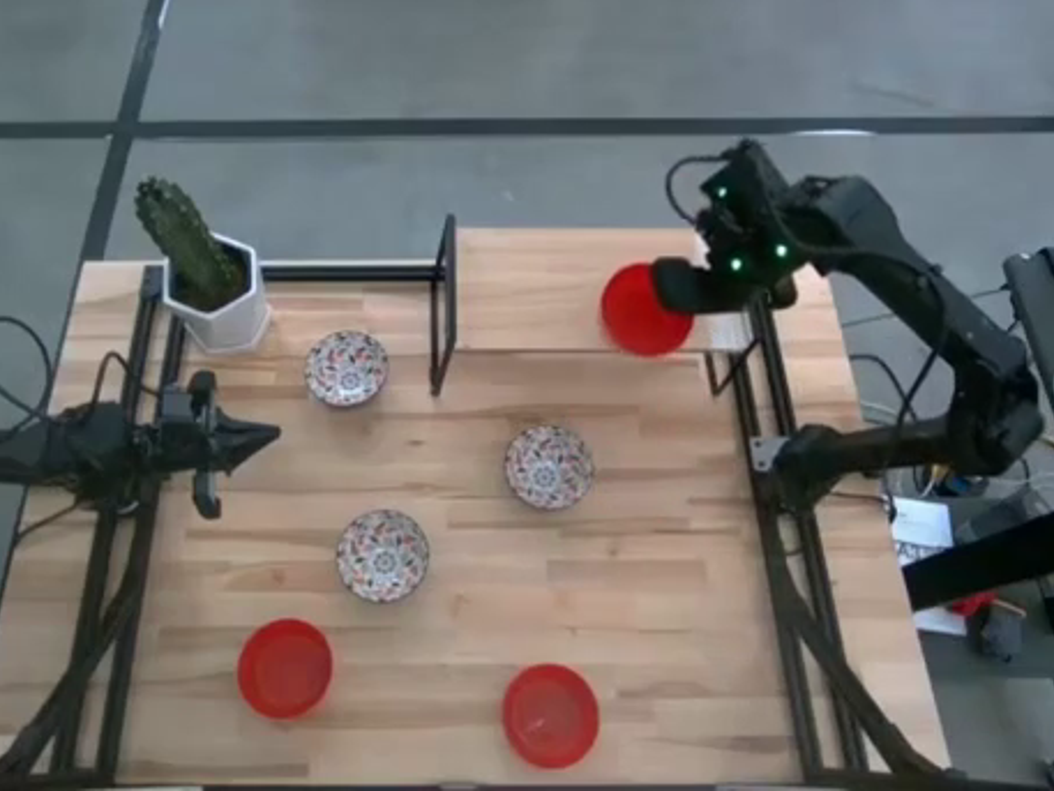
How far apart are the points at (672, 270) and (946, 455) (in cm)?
31.6
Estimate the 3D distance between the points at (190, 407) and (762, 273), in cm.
63.4
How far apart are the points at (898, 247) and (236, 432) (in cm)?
71.9
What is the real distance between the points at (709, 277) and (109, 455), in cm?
68.8
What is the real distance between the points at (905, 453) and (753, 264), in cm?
25.3
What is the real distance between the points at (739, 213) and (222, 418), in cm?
61.7
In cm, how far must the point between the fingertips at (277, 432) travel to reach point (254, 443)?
3.1
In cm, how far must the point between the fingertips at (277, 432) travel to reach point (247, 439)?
3.8
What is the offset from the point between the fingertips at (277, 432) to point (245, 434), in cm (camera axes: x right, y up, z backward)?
-3.5, -0.1, 1.7
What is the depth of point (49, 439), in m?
0.848
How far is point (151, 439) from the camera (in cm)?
85.1
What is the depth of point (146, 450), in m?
0.846
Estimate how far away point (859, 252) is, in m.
0.658
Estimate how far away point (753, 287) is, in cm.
78.3
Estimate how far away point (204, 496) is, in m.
0.808
